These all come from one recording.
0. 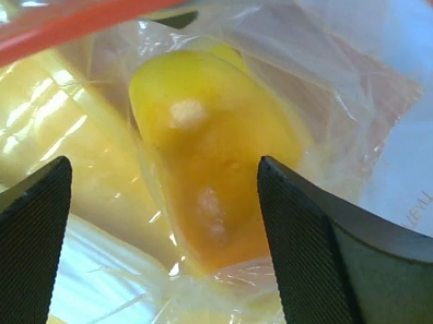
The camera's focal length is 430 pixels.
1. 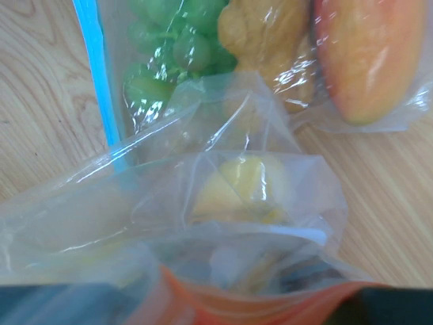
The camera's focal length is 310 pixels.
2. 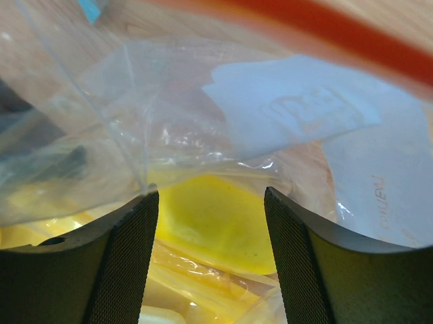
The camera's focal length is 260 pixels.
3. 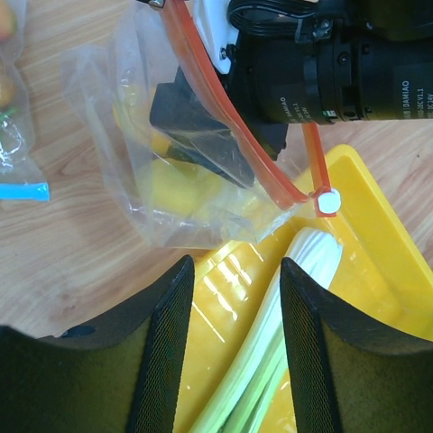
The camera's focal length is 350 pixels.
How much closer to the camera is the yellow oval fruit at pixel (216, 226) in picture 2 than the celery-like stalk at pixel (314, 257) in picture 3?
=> 6.3 inches
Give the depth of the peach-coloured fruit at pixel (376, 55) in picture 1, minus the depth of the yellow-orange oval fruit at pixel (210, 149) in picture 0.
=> -1.0 inches
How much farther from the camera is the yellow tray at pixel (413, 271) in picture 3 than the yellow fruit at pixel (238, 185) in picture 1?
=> 9.5 inches
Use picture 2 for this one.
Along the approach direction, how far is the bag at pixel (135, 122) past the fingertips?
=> 3.4 inches
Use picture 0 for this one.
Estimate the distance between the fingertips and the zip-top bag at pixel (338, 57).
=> 6.4 inches
